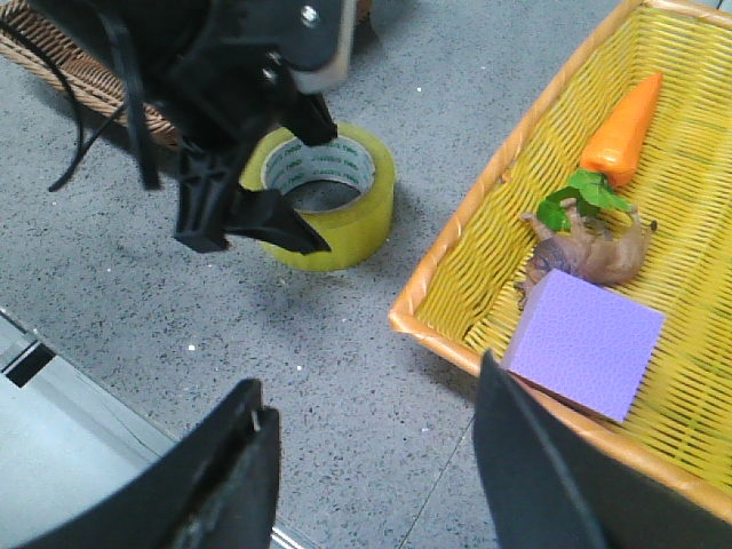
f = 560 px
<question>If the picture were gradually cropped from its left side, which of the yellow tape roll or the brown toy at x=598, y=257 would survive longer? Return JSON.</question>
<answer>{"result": "the brown toy"}</answer>
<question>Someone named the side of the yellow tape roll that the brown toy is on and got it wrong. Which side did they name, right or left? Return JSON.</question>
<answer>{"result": "left"}</answer>
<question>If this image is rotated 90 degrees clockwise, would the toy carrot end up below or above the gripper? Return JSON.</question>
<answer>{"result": "below"}</answer>
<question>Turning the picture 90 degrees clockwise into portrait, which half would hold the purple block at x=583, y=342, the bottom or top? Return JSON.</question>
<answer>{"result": "bottom"}</answer>
